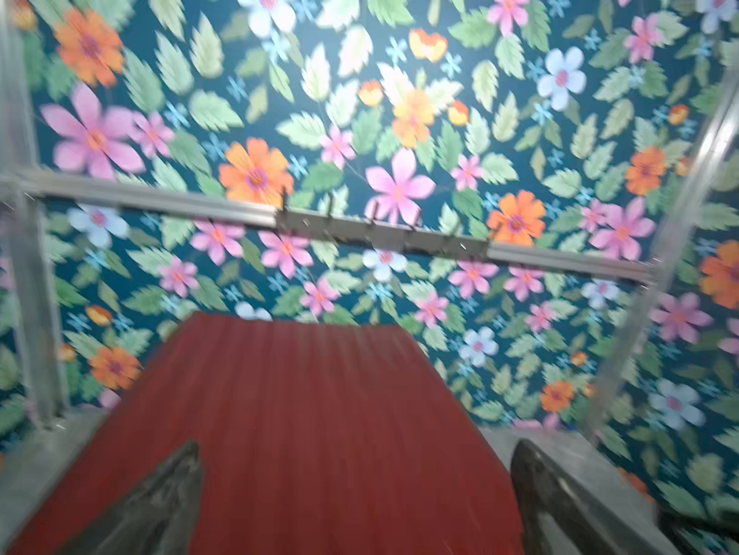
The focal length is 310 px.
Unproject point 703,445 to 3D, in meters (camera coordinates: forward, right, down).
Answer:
(0.605, 0.644, 0.302)

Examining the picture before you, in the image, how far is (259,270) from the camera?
0.586 metres

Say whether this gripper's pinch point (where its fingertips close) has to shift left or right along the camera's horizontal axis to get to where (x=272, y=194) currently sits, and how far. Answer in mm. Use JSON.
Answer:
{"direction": "left", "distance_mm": 170}

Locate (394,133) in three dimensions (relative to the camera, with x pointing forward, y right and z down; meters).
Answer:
(0.549, 0.043, -0.238)

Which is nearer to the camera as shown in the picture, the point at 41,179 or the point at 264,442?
the point at 264,442

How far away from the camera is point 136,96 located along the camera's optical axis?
1.543ft

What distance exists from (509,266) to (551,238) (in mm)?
101

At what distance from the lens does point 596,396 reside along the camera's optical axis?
78.1 cm

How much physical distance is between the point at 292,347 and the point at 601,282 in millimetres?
699

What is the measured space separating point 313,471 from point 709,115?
3.041 ft

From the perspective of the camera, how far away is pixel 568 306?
71.7 centimetres

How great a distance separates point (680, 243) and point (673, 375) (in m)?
0.259

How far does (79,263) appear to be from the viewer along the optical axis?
1.736ft

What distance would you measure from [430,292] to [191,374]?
0.469 m

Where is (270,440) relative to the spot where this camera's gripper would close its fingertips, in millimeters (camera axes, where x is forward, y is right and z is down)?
(163, -80, 77)

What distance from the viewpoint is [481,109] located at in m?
0.560

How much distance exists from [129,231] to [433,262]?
1.858 ft

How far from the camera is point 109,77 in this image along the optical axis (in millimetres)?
458

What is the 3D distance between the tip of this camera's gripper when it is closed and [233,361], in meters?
0.301

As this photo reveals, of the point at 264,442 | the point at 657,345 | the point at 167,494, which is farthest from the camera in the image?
the point at 657,345

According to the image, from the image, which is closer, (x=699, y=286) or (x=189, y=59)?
(x=189, y=59)

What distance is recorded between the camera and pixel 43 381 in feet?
1.786

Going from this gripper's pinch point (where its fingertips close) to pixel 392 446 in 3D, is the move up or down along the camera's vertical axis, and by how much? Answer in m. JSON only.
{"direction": "down", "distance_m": 0.088}

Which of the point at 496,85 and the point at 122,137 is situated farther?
the point at 496,85

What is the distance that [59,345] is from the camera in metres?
0.560

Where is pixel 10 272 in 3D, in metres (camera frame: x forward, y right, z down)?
(0.483, -0.588, -0.009)

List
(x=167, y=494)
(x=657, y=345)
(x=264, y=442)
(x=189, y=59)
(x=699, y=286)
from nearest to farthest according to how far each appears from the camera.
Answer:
(x=167, y=494) → (x=264, y=442) → (x=189, y=59) → (x=699, y=286) → (x=657, y=345)
